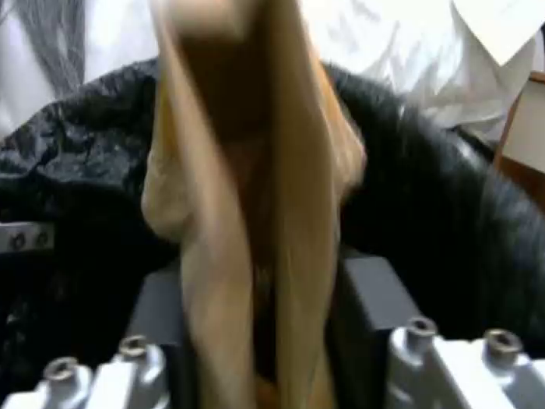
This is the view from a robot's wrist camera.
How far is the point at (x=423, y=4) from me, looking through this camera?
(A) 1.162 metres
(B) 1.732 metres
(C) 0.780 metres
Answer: (C)
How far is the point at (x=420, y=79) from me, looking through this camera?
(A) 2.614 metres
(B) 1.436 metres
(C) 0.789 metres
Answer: (C)
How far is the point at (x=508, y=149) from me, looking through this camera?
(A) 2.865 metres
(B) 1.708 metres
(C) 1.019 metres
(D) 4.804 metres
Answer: (C)
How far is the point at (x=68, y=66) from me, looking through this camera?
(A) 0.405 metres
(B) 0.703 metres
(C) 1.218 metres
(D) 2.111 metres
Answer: (A)
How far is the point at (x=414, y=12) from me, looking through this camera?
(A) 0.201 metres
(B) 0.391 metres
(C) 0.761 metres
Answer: (C)
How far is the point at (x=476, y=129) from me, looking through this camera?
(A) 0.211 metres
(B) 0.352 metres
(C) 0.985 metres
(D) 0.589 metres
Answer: (C)
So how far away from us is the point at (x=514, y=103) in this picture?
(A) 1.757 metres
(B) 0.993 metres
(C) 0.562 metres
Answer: (B)
